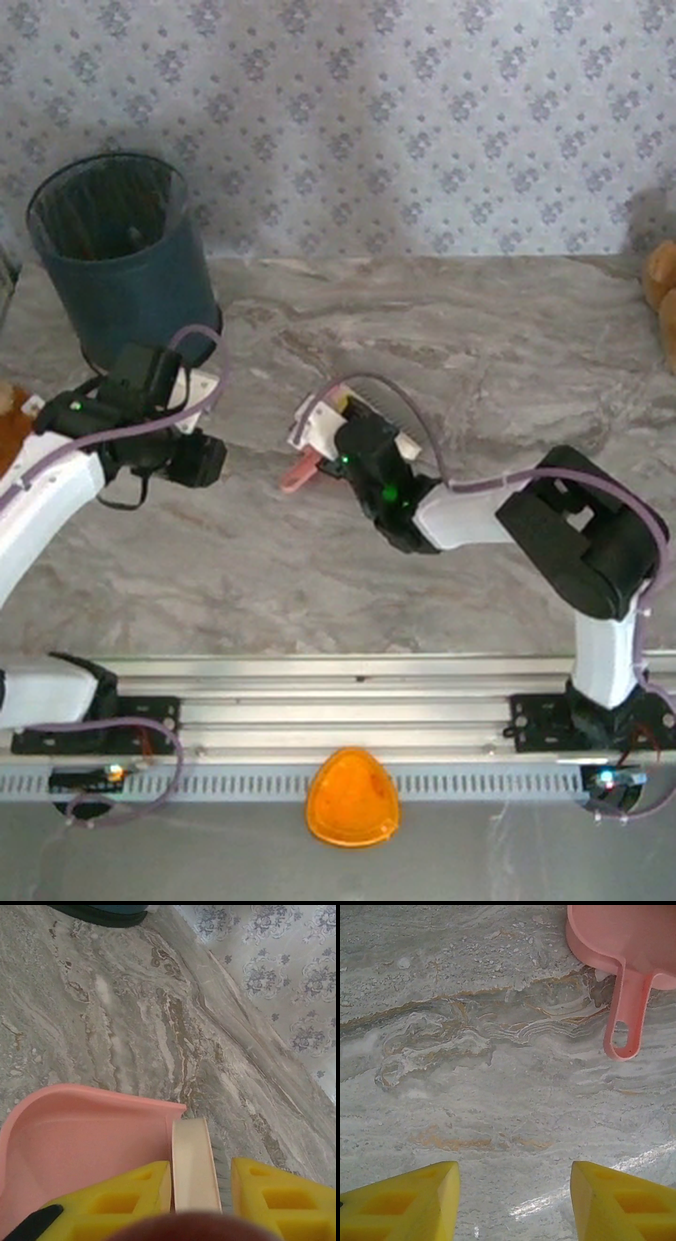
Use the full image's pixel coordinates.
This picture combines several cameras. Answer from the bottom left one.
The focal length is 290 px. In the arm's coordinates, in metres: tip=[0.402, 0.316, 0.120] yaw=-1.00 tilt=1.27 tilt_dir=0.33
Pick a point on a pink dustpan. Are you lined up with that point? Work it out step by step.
Pink dustpan: at (70, 1145)
Spot straight below the gripper: (83, 1232)
Offset right in the image ~ -0.020 m
Offset up in the image ~ 0.040 m
Image right, in the arm's axes = (cos(yaw), sin(yaw)) = (cos(-1.00), sin(-1.00)) = (0.540, -0.841)
Image up, in the arm's axes = (-sin(yaw), cos(yaw)) = (0.841, 0.540)
Move = offset right * image right + offset up * image up = -0.020 * (0.540, -0.841) + 0.040 * (0.841, 0.540) = (0.023, 0.038) m
Goal = tip + move = (0.402, 0.316) + (0.023, 0.038) = (0.425, 0.354) m
Distance to move = sqrt(0.023**2 + 0.038**2) = 0.044 m
Lined up (within 0.02 m)? 0.044 >= 0.02, so no
